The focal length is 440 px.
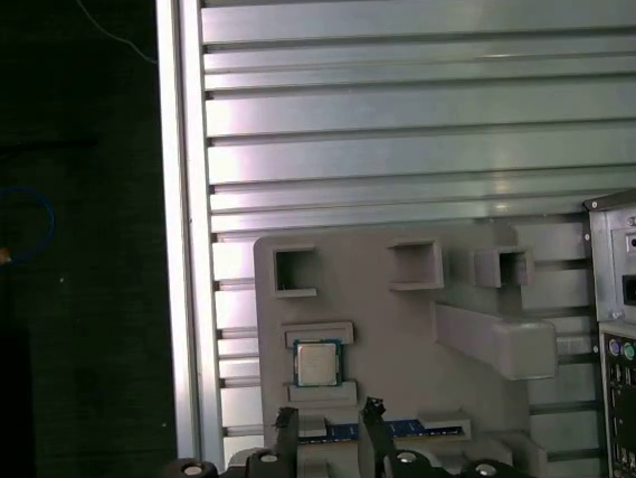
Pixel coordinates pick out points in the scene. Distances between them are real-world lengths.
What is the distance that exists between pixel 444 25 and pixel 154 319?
1062 mm

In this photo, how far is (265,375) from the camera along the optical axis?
1.162 feet

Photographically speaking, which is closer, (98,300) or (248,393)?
(248,393)

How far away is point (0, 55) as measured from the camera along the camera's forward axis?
1225 mm

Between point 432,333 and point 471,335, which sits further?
point 432,333

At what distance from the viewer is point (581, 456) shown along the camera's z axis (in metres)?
0.372

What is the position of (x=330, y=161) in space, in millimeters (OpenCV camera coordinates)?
(10, -65, 377)

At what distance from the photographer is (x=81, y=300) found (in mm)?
1189

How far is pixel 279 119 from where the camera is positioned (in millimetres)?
377

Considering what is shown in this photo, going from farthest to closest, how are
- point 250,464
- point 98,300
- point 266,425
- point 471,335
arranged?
point 98,300 → point 266,425 → point 471,335 → point 250,464

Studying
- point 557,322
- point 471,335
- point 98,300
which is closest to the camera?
point 471,335

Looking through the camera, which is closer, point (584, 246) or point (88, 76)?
point (584, 246)

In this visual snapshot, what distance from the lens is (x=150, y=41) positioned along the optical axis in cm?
124.3

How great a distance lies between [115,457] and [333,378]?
110.8 cm

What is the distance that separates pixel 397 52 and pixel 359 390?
0.939 feet

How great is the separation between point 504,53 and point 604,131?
0.359 ft

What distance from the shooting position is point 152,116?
123.2cm

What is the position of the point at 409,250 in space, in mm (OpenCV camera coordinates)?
(74, 9, 364)

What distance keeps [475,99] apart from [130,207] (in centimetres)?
105.6

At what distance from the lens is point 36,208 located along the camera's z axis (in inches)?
47.28

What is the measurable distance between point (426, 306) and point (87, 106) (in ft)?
3.966

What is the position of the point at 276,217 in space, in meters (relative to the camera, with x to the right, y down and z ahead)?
(-0.035, -0.018, 0.372)

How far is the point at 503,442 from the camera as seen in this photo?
35.3 centimetres
